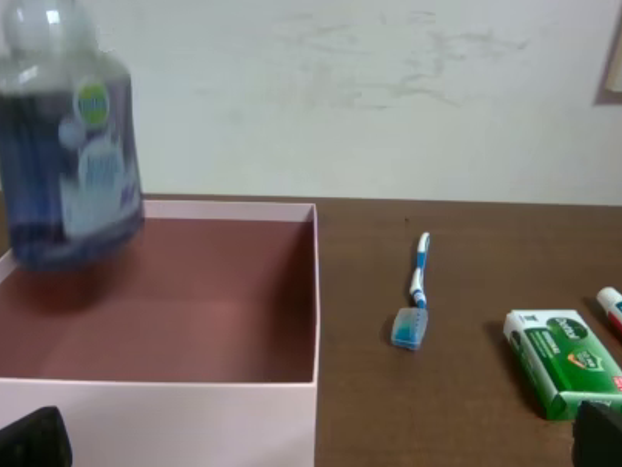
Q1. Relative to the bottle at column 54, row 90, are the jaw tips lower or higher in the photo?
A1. lower

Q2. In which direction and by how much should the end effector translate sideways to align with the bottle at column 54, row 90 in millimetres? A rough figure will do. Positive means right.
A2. -125

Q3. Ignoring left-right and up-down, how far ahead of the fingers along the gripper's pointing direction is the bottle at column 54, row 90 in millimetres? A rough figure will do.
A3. 180

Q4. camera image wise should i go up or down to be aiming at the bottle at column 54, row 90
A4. up

